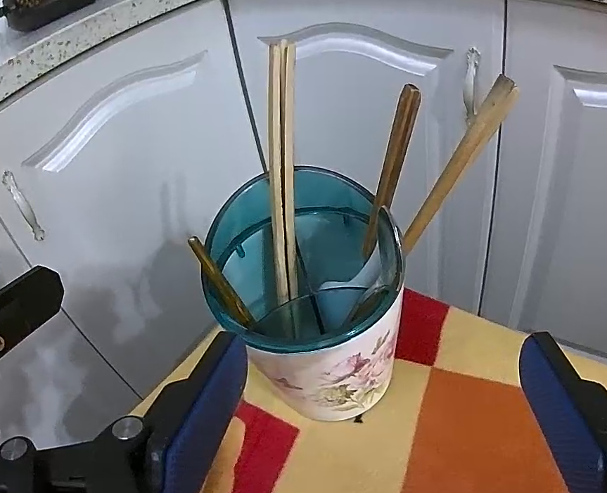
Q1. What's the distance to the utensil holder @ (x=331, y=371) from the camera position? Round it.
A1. 23 cm

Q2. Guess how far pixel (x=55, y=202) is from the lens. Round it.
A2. 52 cm

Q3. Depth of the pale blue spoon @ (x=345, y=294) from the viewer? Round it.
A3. 26 cm

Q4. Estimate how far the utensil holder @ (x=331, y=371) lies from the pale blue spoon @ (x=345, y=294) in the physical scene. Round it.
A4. 5 cm

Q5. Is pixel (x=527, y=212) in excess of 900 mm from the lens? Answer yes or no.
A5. No

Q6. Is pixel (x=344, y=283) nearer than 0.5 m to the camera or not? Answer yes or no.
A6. Yes

